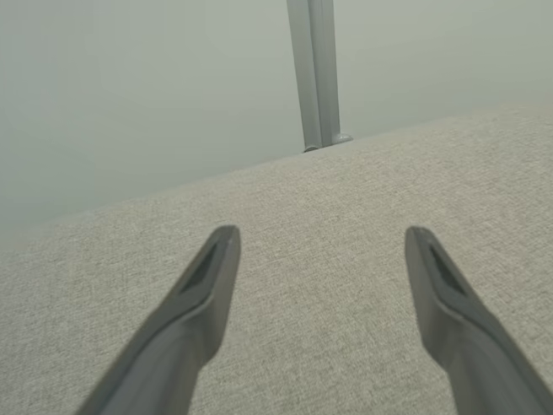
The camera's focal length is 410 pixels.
The grey frame post at [310, 36] appears at a camera distance of 60.4 centimeters.
From the camera, the spot at [96, 197] is more distant than the spot at [108, 320] by 41.0 centimeters.
From the camera's viewpoint, the farther of the spot at [525, 213] and the spot at [67, 392] is the spot at [525, 213].
